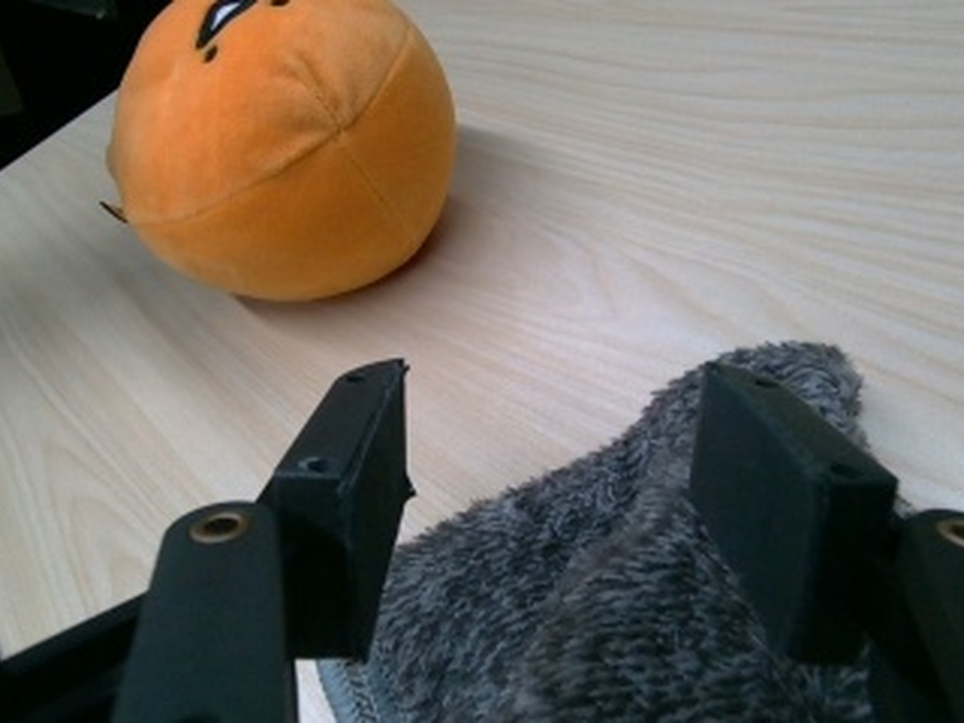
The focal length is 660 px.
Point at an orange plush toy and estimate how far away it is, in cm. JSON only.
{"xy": [287, 128], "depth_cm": 19.9}
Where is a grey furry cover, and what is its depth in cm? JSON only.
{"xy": [564, 613], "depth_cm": 11.2}
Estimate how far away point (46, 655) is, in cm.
6.0
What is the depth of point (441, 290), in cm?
25.1
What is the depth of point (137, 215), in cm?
22.4
